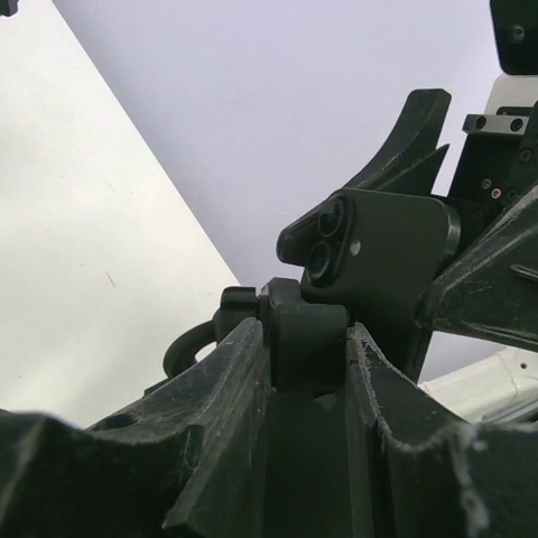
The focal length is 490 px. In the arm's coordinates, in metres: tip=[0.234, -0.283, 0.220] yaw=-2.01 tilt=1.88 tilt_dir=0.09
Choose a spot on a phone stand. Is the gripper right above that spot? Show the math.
Phone stand: pixel (302, 331)
Where the gripper would land: (308, 328)
Error right in the picture ≈ -0.004 m
Error up in the picture ≈ -0.008 m
Picture right, in the arm's axes = (cos(yaw), sin(yaw)) = (cos(-2.01), sin(-2.01)) = (-0.425, -0.905)
Picture up, in the arm's axes = (-sin(yaw), cos(yaw)) = (0.905, -0.425)
Move = error right × picture right + error up × picture up = -0.004 × (-0.425, -0.905) + (-0.008) × (0.905, -0.425) = (-0.006, 0.007) m
Target = tip + move = (0.234, -0.283) + (-0.006, 0.007) = (0.228, -0.276) m
Distance to move = √((-0.006)² + 0.007²) = 0.009 m
Lined up (within 0.02 m)? 0.009 < 0.02, so yes
